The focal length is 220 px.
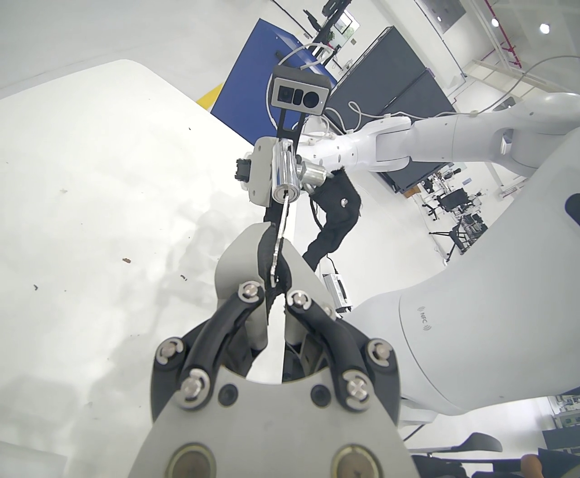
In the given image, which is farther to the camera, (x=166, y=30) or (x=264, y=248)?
(x=166, y=30)

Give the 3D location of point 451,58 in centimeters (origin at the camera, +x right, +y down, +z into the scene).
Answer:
(379.3, -400.3, 429.6)

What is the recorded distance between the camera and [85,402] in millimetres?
204

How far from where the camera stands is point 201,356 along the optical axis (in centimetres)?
6.6

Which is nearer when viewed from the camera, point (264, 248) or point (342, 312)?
point (264, 248)

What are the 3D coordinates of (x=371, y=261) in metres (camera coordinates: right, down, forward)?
(0.994, 0.207, 2.283)

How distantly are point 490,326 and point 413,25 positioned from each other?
6.36 meters

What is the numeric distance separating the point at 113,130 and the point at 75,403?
1.455 ft

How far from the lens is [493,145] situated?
0.35 meters

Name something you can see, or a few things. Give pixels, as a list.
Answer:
- silver lock (285,168)
- black cloth (338,217)
- key (282,221)

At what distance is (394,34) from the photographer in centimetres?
288.3

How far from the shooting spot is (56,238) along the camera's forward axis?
0.857 feet

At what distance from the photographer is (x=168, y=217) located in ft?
1.24

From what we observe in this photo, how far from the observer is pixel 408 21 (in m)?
3.95

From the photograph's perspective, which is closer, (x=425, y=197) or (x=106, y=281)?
(x=106, y=281)

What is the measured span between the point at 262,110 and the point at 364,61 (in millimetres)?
3349

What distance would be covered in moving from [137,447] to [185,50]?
116.88 inches

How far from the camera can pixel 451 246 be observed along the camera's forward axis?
15.065ft
